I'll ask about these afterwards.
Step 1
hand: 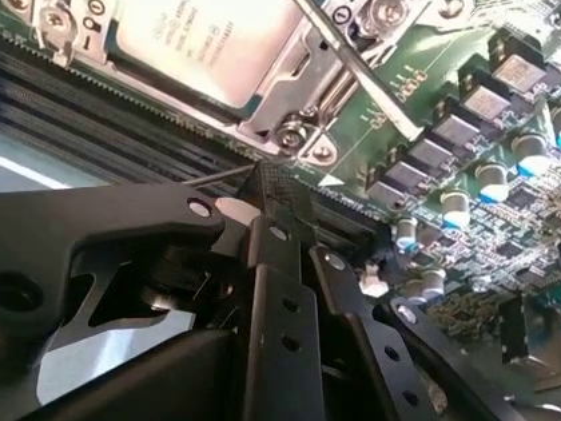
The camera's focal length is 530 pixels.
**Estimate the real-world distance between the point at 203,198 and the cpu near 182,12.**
approximately 4.4 cm

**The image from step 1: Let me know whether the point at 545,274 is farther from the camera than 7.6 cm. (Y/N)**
Y

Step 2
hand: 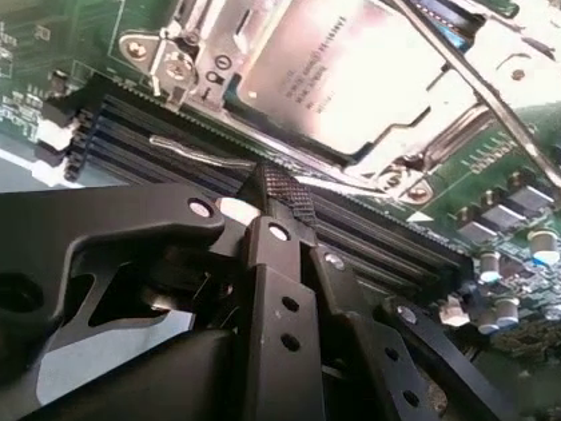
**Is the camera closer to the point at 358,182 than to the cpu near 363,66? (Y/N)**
N

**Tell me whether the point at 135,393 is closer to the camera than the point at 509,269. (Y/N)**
Y

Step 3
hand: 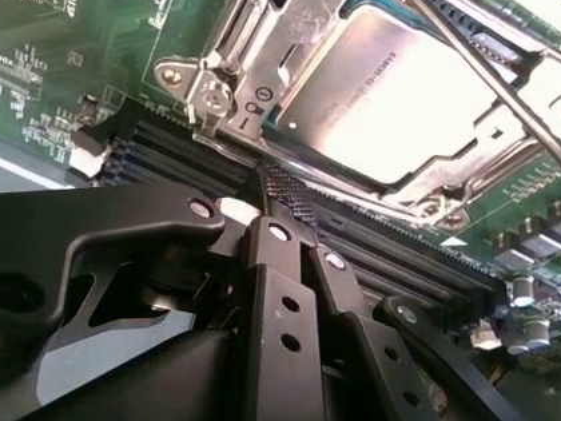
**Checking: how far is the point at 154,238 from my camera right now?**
approximately 9.8 cm

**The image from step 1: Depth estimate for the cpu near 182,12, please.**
approximately 12.3 cm

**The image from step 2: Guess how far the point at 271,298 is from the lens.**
approximately 9.1 cm

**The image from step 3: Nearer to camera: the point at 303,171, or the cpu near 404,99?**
the cpu near 404,99

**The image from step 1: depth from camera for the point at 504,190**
approximately 15.0 cm

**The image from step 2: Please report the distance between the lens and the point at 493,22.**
approximately 11.3 cm

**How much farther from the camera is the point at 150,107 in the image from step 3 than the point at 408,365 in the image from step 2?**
5.8 cm

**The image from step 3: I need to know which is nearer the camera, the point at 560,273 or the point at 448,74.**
the point at 448,74

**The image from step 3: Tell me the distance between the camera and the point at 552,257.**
approximately 17.1 cm

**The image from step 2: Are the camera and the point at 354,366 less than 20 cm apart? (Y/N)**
Y

